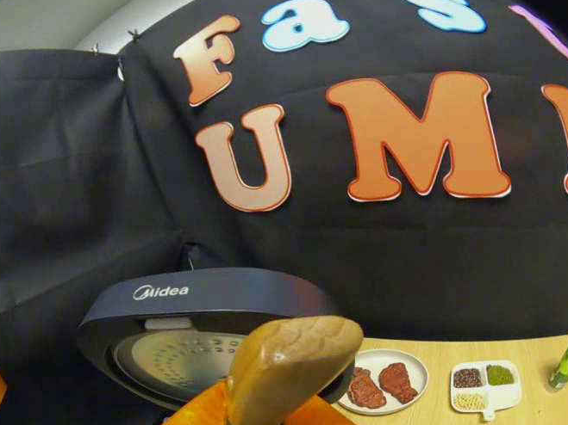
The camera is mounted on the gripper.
### Depth of the point at [260, 206] from the viewer? No need to be exact.
0.78 m

### Depth to the point at [400, 89], please. No need to be exact.
0.52 m

### Which of these is closer to the viewer: the point at [226, 295] or the point at [206, 187]?
the point at [226, 295]

